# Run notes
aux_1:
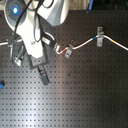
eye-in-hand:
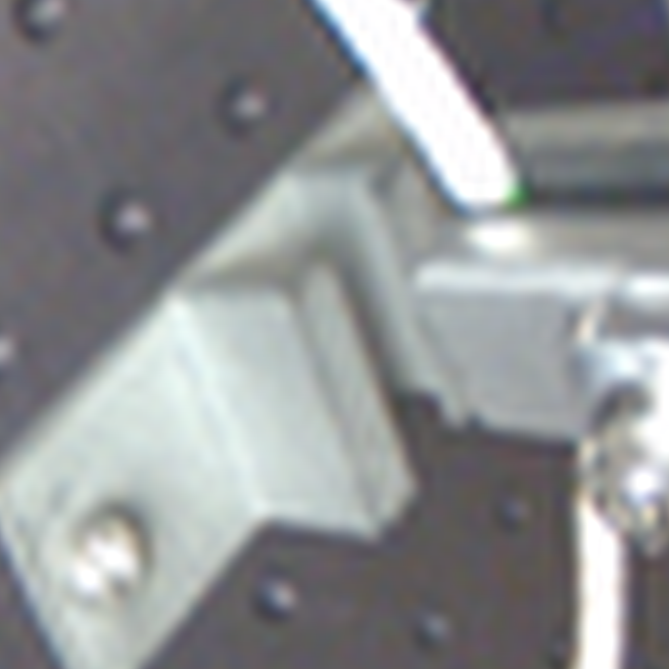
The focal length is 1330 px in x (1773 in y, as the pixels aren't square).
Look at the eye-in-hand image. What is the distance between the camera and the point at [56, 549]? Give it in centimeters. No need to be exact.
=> The distance between the lens and the point at [56, 549] is 17 centimetres.
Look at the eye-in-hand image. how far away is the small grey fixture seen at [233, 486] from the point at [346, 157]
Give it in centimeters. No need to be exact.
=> The Euclidean distance from the point at [346, 157] to the small grey fixture seen at [233, 486] measures 4 centimetres.
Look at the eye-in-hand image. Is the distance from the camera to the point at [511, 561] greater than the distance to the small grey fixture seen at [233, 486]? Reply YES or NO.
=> YES
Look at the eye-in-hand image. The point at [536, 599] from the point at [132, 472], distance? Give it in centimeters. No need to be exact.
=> The segment joining the point at [536, 599] and the point at [132, 472] has a length of 9 centimetres.
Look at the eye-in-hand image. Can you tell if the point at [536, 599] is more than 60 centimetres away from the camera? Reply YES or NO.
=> NO
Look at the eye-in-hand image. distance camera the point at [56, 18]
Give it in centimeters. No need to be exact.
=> Relative to the camera, the point at [56, 18] sits at a depth of 17 centimetres.
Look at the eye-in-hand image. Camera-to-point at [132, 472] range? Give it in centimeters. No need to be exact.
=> Measured from the camera, the point at [132, 472] is 18 centimetres away.
